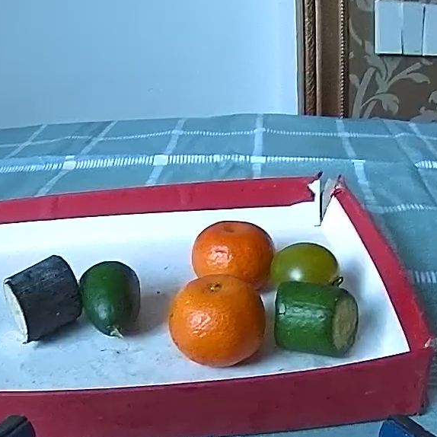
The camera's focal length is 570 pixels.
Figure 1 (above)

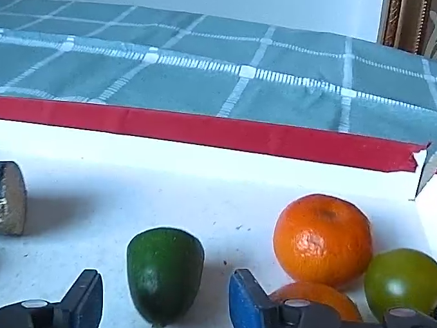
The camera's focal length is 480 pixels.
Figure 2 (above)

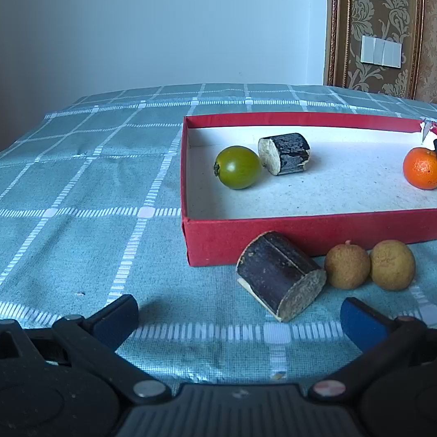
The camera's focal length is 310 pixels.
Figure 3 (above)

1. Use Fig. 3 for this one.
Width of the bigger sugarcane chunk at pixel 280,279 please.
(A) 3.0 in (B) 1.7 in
B
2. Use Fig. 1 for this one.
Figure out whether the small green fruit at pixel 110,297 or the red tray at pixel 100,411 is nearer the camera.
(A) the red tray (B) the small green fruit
A
